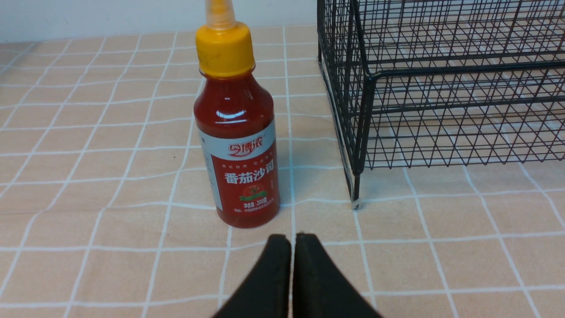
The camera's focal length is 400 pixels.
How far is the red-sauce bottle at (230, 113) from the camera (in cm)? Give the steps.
True span ≈ 4.9 cm
Edge pixels: (194, 117), (273, 109)
Span in the image = √((273 - 194)² + (117 - 109)²) = 79 px
Distance from the camera = focal length × true span / span in the image = 400 × 4.9 / 79 = 24.8 cm
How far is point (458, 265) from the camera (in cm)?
27.7
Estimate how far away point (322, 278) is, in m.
0.088
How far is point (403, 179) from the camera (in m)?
0.340
